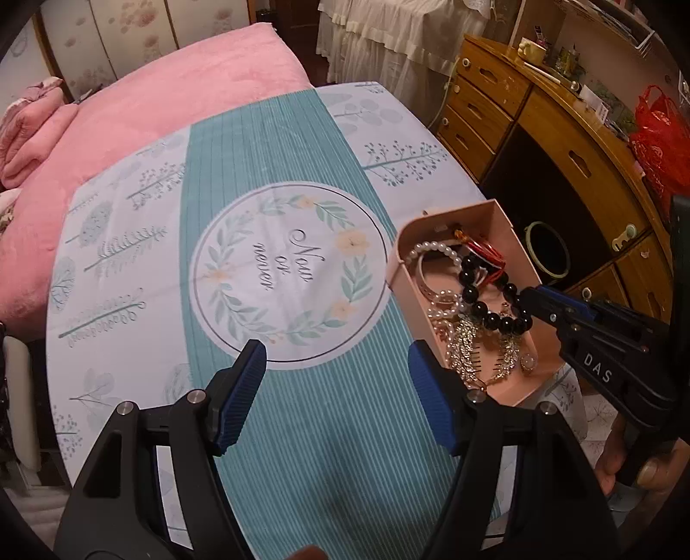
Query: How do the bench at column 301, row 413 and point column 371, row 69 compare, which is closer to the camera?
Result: The bench at column 301, row 413.
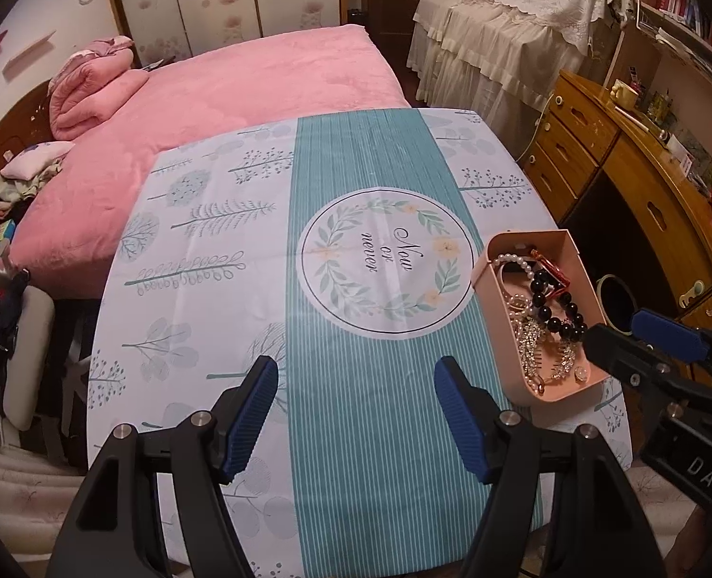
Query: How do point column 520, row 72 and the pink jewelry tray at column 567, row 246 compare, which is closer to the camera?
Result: The pink jewelry tray at column 567, row 246.
